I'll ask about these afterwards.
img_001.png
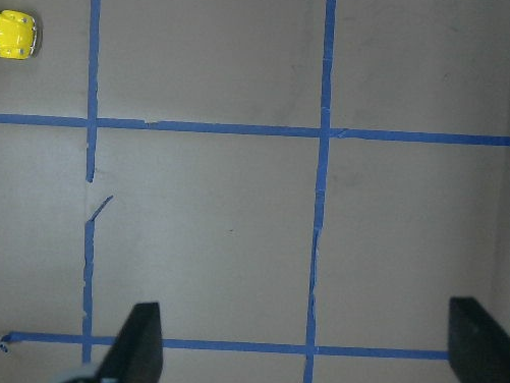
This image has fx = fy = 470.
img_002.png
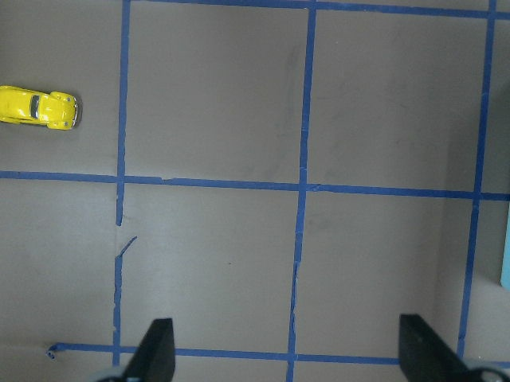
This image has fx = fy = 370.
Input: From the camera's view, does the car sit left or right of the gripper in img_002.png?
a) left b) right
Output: a)
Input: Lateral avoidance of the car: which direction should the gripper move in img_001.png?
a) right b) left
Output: a)
